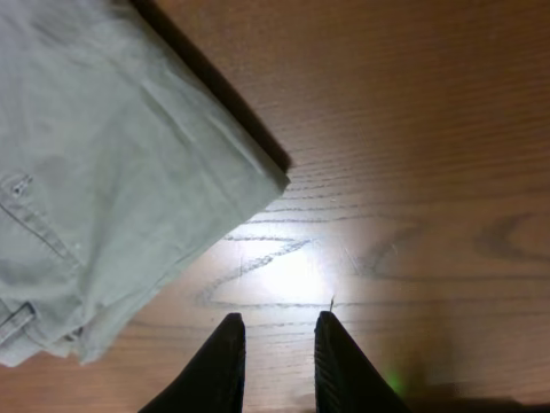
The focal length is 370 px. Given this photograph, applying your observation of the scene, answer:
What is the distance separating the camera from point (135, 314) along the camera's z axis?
32.7cm

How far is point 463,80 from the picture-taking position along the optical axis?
0.23 metres

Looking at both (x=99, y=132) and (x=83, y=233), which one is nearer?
(x=99, y=132)

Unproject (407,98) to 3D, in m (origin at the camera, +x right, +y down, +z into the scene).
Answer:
(0.087, -0.071, 0.241)

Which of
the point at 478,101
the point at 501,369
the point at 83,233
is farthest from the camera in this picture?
the point at 501,369

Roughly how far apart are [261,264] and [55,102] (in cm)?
18.9

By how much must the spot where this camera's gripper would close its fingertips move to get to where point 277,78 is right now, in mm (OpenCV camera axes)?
(1, -118, 148)

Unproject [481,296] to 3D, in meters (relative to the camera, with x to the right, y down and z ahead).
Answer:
(0.167, 0.073, 0.295)

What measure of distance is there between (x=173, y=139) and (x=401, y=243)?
0.18 meters

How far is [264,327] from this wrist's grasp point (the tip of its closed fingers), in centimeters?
23.9

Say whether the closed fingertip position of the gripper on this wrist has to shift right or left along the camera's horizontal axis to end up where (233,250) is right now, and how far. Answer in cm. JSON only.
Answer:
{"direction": "left", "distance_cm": 3.4}

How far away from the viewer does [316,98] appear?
9.66 inches

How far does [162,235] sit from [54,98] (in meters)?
0.12

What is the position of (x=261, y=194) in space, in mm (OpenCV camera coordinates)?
(-9, -9, 270)

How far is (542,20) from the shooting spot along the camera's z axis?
218mm

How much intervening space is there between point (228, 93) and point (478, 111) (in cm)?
16.6

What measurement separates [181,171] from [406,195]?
0.16 metres

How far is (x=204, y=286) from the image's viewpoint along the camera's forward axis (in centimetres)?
31.1

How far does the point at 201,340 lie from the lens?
334 millimetres

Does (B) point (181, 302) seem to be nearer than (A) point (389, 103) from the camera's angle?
No

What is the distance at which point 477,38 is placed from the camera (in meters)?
0.23

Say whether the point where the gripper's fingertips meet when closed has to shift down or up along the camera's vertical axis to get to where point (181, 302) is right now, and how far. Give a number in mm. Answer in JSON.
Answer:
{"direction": "down", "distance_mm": 47}

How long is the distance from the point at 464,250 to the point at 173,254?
0.742 feet

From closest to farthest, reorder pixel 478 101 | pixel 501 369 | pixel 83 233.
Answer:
pixel 478 101 < pixel 83 233 < pixel 501 369

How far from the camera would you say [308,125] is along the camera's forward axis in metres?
0.25

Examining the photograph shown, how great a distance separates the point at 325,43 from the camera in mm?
232

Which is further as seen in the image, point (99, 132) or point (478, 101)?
point (99, 132)
